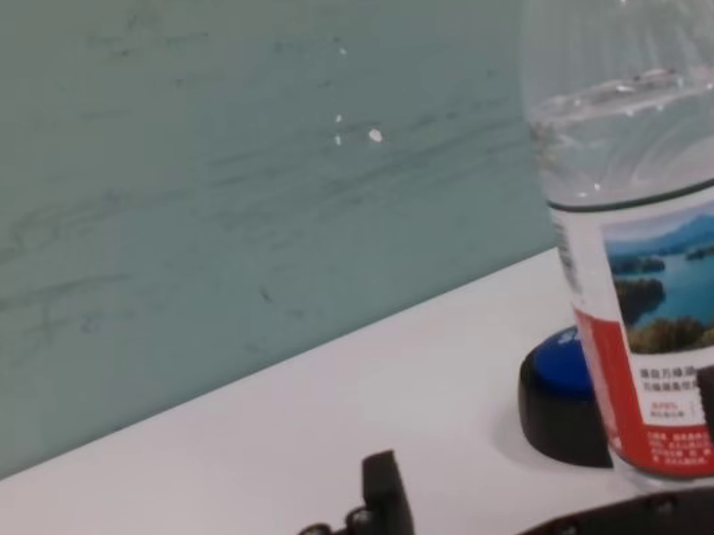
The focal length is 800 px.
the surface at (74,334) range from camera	0.50 m
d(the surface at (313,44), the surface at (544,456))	0.30 m
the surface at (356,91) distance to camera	0.53 m
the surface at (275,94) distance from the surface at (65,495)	0.27 m
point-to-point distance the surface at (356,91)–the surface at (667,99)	0.34 m
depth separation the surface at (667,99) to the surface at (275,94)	0.30 m
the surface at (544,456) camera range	0.35 m
